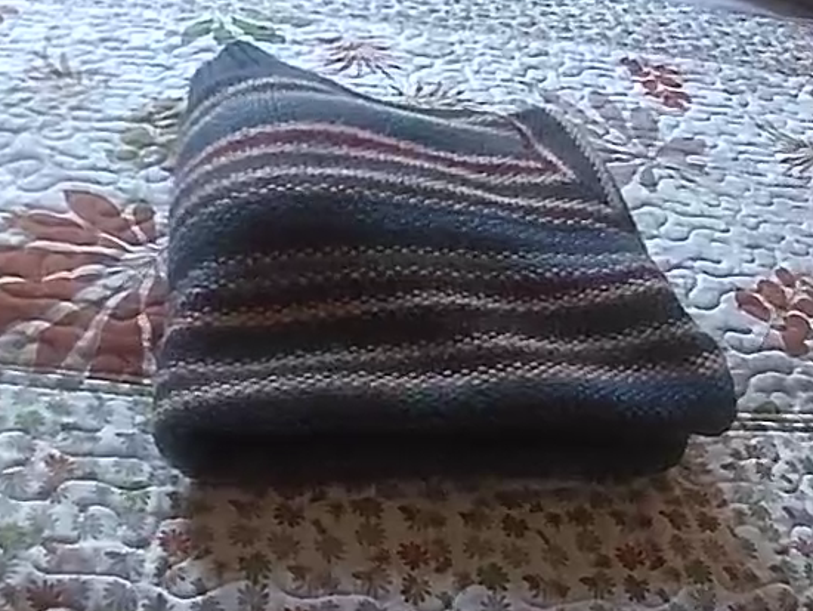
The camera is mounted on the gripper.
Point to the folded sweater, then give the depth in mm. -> (422, 292), 391 millimeters
